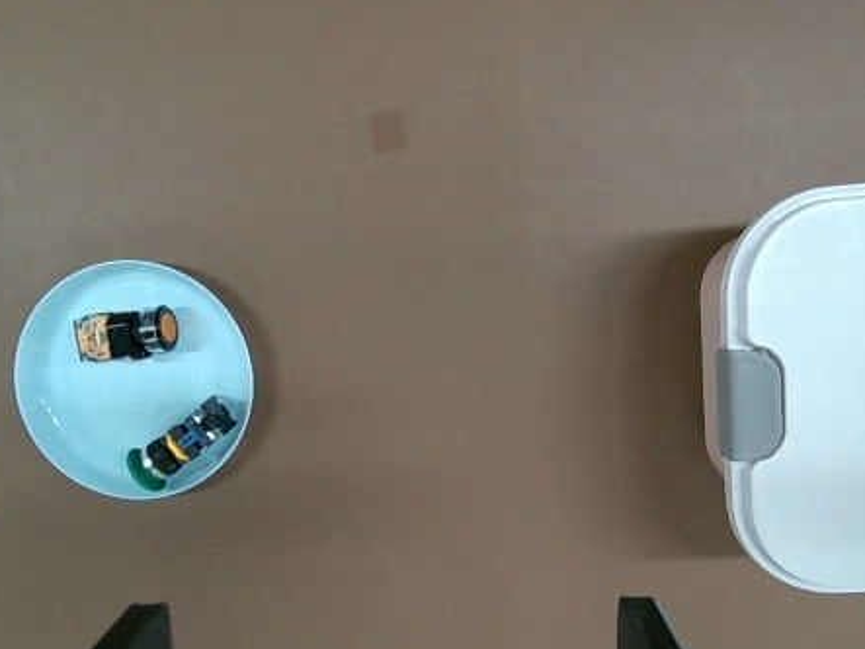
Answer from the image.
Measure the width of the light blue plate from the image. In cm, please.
approx. 18.5 cm

